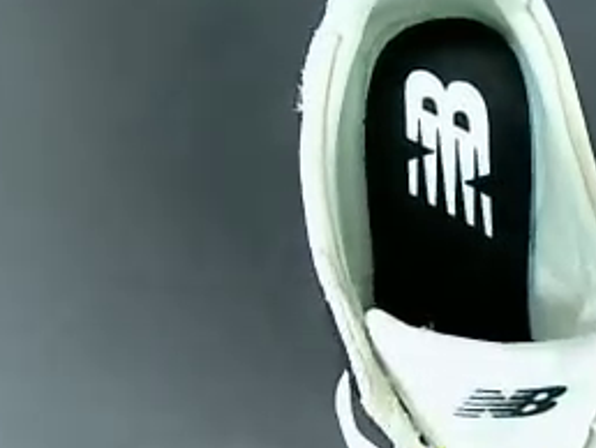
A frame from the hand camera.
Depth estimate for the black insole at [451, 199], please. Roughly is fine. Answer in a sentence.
It's 19 cm away.
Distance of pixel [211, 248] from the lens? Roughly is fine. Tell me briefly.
23 cm from the camera.
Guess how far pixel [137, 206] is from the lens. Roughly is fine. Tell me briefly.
Approximately 24 cm.
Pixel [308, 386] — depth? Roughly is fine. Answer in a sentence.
I'd estimate 22 cm.
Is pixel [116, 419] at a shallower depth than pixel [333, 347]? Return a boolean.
False
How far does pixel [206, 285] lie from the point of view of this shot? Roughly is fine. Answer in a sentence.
Pixel [206, 285] sits about 23 cm away.
